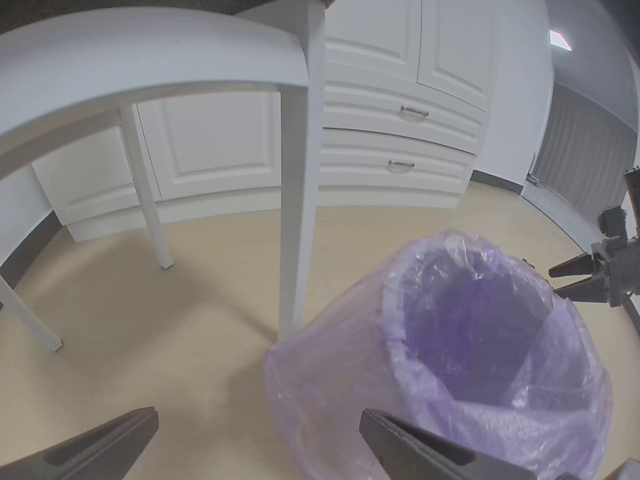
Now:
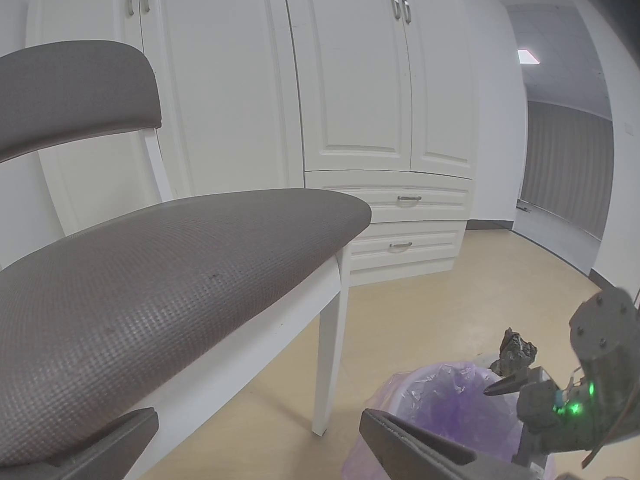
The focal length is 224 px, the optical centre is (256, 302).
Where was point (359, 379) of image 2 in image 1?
[341, 294]
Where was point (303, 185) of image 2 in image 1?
[290, 76]
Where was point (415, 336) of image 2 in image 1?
hidden
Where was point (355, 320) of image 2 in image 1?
[343, 236]
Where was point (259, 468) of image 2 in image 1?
[206, 387]
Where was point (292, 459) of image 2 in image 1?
[247, 379]
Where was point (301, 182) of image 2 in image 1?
[287, 72]
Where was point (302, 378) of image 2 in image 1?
[272, 288]
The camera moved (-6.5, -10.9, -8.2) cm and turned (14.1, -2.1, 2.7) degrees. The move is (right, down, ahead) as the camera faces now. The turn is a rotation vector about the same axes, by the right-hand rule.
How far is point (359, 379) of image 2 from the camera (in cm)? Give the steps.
Same point in image 1: (341, 294)
Lens distortion: too large to triangulate
Estimated depth ≈ 52.0 cm
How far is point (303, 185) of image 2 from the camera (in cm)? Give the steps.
Same point in image 1: (290, 76)
Lens distortion: too large to triangulate
Estimated depth ≈ 62.1 cm
